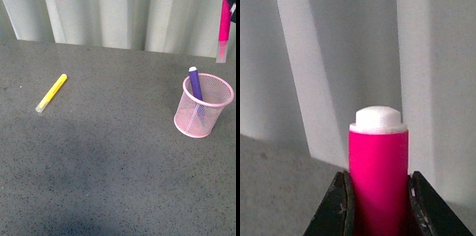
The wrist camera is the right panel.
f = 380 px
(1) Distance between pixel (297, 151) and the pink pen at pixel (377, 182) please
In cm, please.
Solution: Looks like 43.7 cm.
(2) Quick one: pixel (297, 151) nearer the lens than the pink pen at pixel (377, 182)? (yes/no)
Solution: No.
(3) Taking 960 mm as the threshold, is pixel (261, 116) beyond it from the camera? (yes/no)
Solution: No.
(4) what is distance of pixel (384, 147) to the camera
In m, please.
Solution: Depth: 0.090 m.
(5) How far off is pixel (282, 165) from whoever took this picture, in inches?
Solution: The depth is 19.4 in.
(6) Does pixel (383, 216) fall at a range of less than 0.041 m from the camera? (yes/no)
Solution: No.
